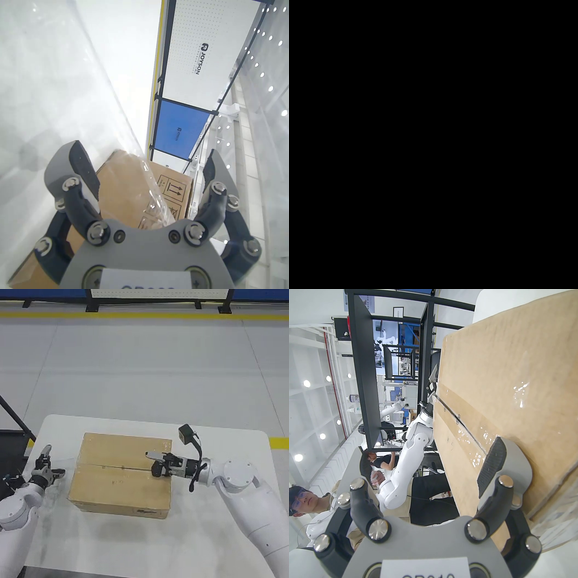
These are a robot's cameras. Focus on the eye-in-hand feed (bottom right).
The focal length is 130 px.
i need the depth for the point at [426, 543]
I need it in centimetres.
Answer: ~5.4 cm
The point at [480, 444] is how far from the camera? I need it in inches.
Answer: ~5.9 in
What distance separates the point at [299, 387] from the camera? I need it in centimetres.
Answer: ~377.8 cm
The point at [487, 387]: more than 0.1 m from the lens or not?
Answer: Yep
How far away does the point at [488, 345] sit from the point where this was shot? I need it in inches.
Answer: ~5.4 in
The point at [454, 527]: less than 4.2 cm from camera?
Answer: Nope
